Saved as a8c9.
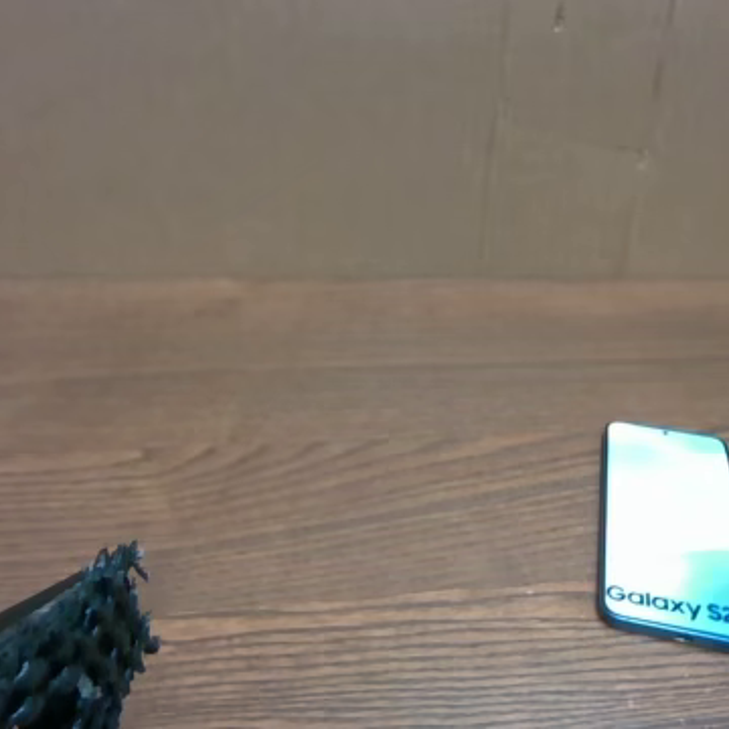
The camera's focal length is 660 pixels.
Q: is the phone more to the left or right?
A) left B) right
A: B
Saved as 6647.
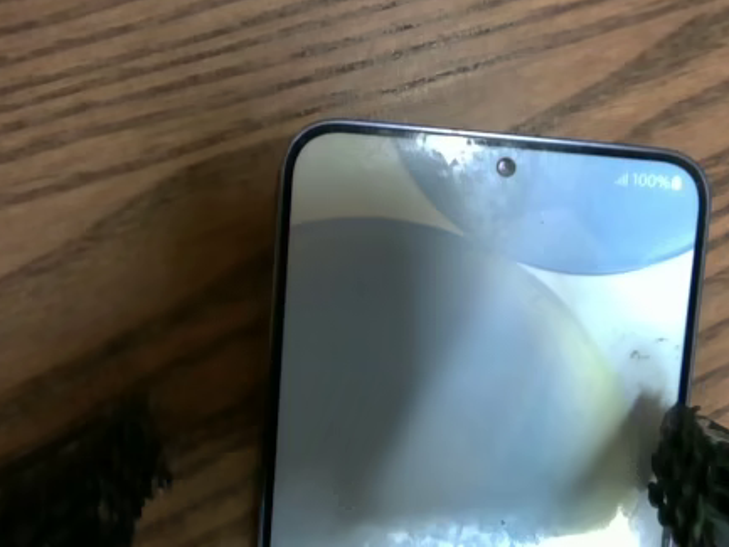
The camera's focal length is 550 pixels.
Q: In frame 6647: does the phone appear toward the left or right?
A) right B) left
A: A
